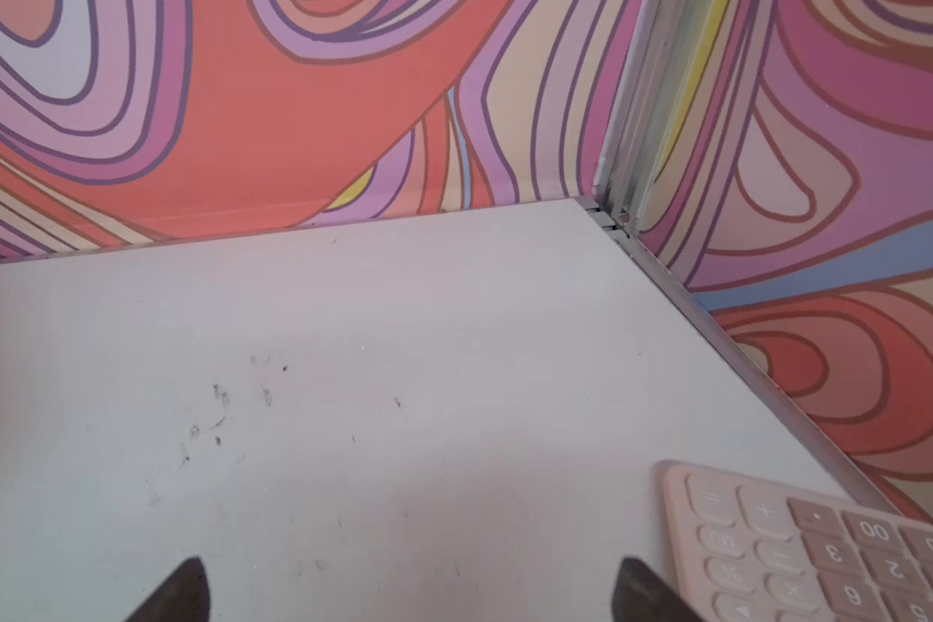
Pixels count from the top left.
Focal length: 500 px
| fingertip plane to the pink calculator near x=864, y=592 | 6.5 centimetres |
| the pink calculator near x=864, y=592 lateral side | Right |
